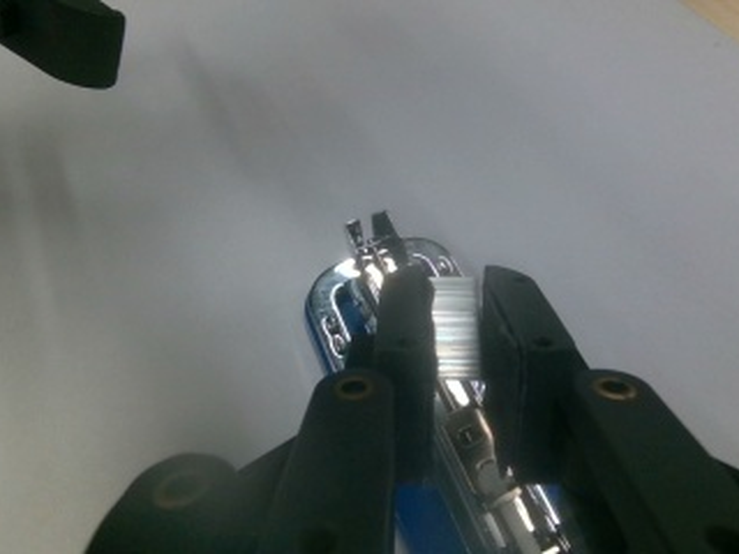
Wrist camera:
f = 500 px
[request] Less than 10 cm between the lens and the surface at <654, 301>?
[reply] No
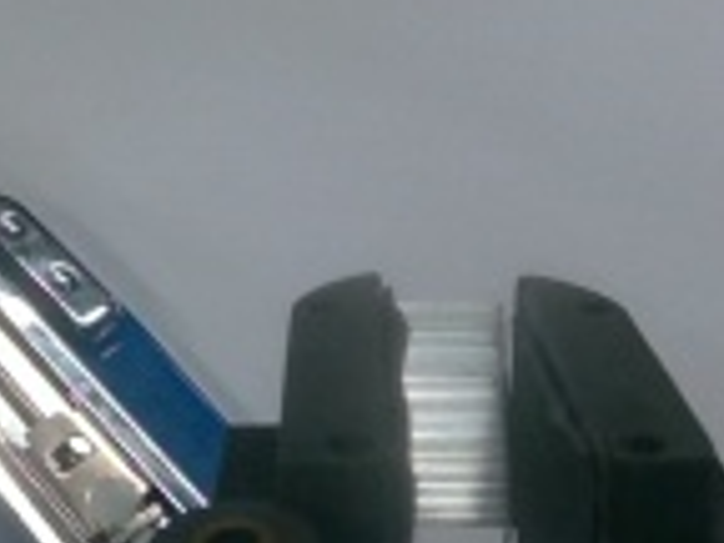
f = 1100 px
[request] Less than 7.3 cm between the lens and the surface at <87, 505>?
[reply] No
